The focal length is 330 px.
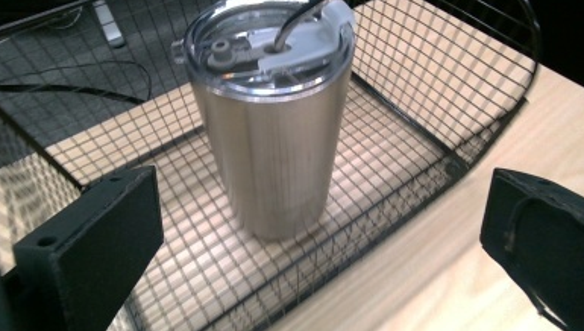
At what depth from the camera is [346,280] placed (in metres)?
0.268

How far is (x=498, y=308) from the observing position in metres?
0.252

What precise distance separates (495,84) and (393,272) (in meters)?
0.281

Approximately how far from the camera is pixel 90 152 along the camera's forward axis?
34.6cm

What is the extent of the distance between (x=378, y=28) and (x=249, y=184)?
1.175 ft

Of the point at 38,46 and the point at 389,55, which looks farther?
the point at 38,46

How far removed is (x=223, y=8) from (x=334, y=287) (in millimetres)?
217

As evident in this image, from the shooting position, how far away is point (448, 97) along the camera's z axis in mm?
386

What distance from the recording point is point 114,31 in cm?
141.3

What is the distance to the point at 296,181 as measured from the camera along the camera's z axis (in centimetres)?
21.9

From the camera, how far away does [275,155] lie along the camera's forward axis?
0.636 feet

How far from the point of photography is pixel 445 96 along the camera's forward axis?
38.7 cm

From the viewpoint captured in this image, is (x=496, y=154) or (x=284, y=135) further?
(x=496, y=154)

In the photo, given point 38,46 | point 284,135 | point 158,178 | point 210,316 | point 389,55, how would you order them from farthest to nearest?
point 38,46 > point 389,55 > point 158,178 > point 210,316 > point 284,135

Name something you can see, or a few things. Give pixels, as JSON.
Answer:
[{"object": "clear lid", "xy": [266, 43]}, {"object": "bent metal straw", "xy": [304, 14]}]

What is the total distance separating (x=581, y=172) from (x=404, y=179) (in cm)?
17.7

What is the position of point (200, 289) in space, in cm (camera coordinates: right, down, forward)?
(-7.3, 9.9, 26.4)

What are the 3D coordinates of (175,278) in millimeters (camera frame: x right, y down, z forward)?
(-95, 92, 269)
